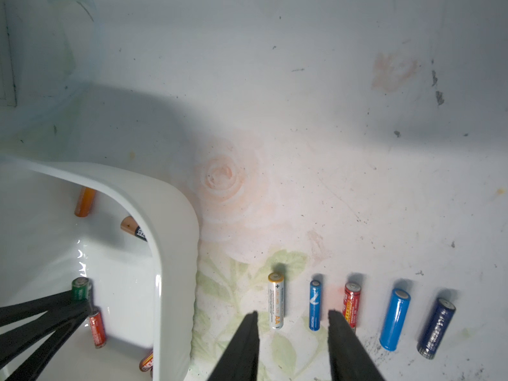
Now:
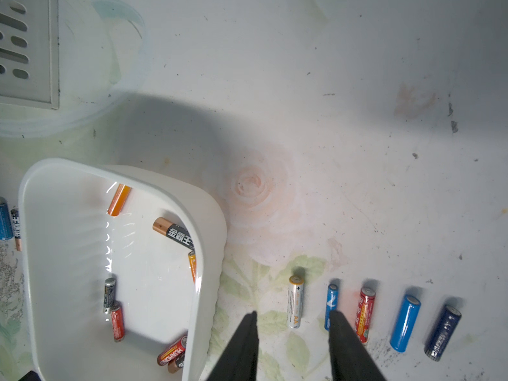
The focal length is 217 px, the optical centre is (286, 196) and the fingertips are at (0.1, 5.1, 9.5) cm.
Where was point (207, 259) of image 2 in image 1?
[170, 259]
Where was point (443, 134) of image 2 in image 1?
[428, 106]
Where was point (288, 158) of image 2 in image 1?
[259, 145]
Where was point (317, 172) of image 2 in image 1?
[291, 158]
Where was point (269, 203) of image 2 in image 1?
[242, 195]
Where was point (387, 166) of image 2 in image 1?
[367, 148]
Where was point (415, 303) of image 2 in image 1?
[404, 298]
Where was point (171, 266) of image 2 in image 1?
[144, 268]
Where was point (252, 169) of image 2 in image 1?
[221, 159]
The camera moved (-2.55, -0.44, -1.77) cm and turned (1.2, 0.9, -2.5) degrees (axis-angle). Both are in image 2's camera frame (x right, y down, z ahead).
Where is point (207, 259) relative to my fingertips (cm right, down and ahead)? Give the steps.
In image 1: (170, 259)
Lens distortion: small
With the camera's turn undone = (170, 259) rotated by (-1.2, -0.9, 2.5) degrees = (162, 259)
Parallax in x = 162 - 207 = -45 px
Pixels from centre = 162 - 286 = -124 px
Depth = (focal length × move right - pixels from centre × move ahead) / parallax = (217 × (-2.55) - (-124) × (-1.77)) / (-45) = (-553.35 - 219.48) / (-45) = -772.83 / (-45) = 17.2 cm
Right of the camera ≈ -6.3 cm
Down from the camera ≈ 4.7 cm
From the fingertips = (right, down, depth) - fingertips = (-6.3, 4.7, 17.2) - (0.1, 5.1, 9.5) = (-6.4, -0.4, 7.7) cm
Is that point where the fingertips would close? no
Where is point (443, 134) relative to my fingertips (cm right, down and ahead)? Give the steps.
In image 1: (428, 106)
Lens distortion: small
With the camera's turn undone = (428, 106) rotated by (-1.2, -0.9, 2.5) degrees = (426, 118)
Parallax in x = 426 - 443 = -17 px
Pixels from centre = 426 - 286 = 140 px
Depth = (focal length × move right - pixels from centre × move ahead) / parallax = (217 × (-2.55) - 140 × (-1.77)) / (-17) = (-553.35 - (-247.8)) / (-17) = -305.55 / (-17) = 18.0 cm
Right of the camera ≈ 13.0 cm
Down from the camera ≈ -4.8 cm
From the fingertips = (right, down, depth) - fingertips = (13.0, -4.8, 18.0) - (0.1, 5.1, 9.5) = (12.9, -9.9, 8.5) cm
Is that point where the fingertips would close? no
